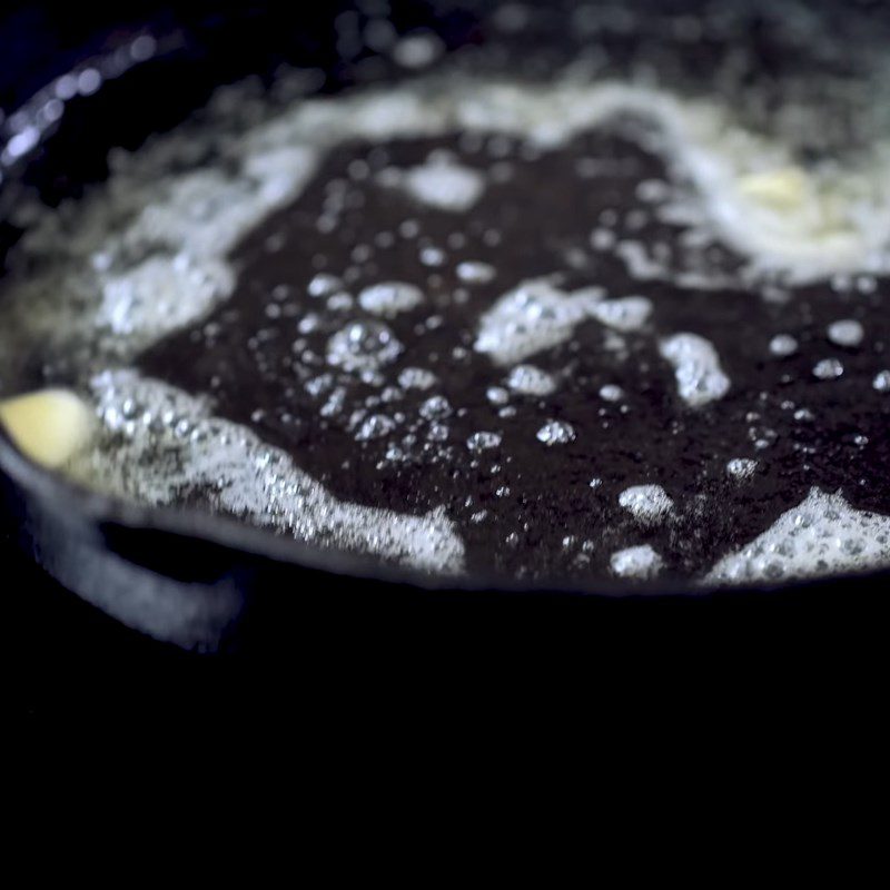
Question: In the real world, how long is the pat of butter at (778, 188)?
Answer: roughly 1.9 centimeters

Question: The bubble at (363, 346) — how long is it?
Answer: roughly 1.7 centimeters

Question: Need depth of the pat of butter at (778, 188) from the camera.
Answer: roughly 39.9 centimeters

